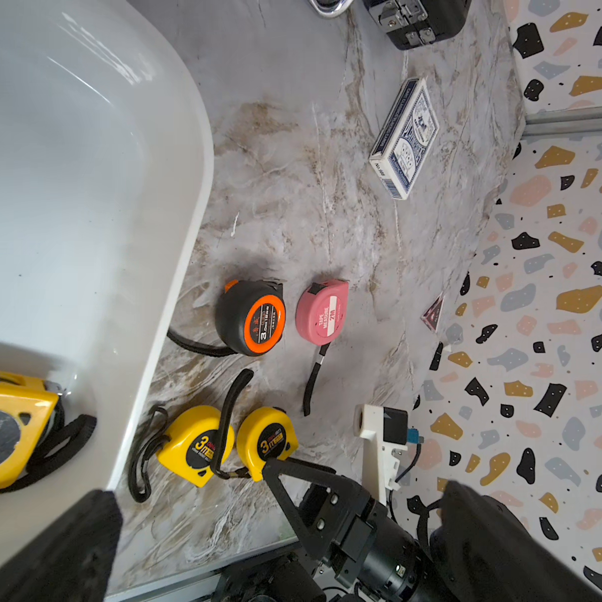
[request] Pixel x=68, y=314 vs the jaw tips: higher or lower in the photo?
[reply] Higher.
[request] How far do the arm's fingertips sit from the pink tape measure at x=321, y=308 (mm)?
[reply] 245 mm.
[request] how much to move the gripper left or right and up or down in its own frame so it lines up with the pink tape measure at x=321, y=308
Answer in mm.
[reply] Right by 40 mm, down by 57 mm.
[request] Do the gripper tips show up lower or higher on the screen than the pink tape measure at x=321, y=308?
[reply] Lower.
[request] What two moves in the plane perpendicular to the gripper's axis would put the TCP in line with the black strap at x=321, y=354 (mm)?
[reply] Right by 44 mm, down by 114 mm.
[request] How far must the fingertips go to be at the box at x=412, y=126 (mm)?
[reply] 368 mm.
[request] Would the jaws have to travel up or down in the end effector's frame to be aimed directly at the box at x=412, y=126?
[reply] Up.
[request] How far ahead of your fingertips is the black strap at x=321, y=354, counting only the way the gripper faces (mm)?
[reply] 245 mm.
